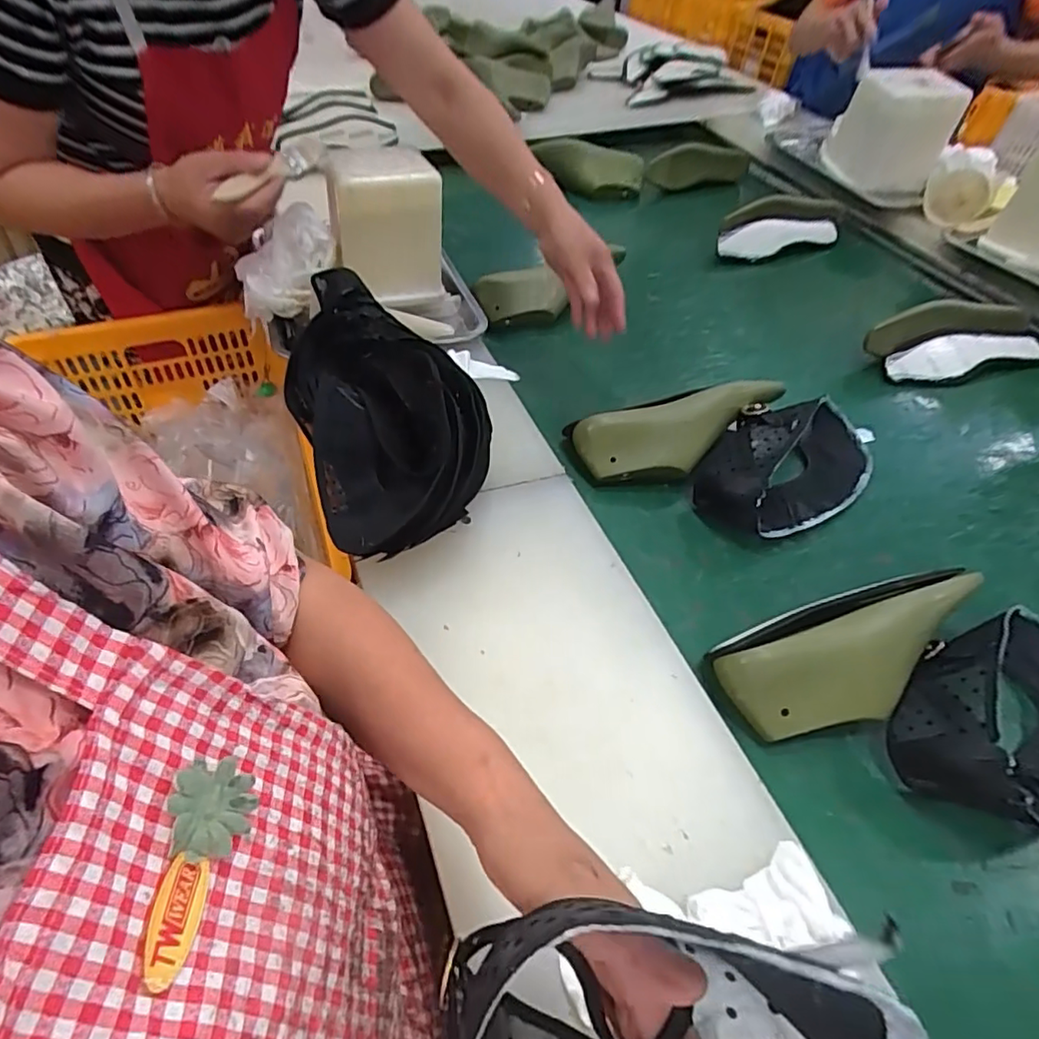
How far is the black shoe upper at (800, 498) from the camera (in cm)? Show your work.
Edges: (693, 470), (872, 470)
Actual size ≈ 20.6 cm
Apparent size = 872 - 693 = 179 px
Focal length ≈ 590 px
Depth = focal length * actual size / apparent size = 590 * 20.6 / 179 = 67.9 cm
